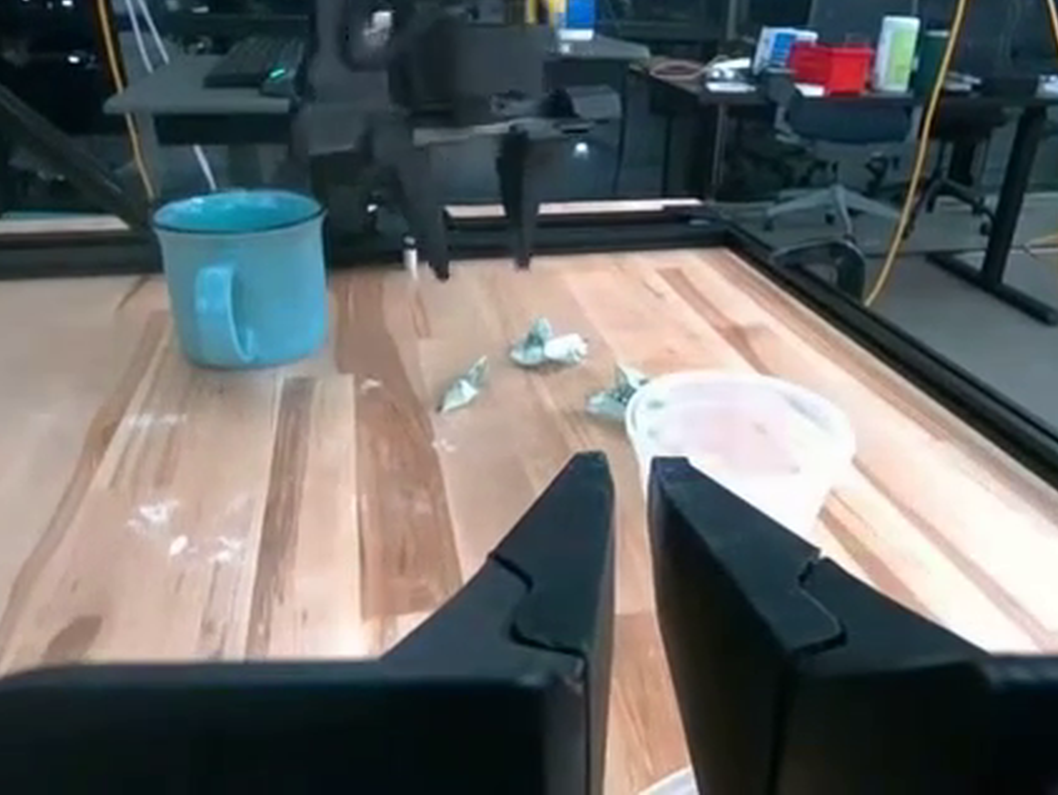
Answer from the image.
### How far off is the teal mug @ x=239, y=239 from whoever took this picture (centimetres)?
Approx. 48.2 centimetres

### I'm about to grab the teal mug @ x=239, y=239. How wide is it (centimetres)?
Approx. 9.4 centimetres

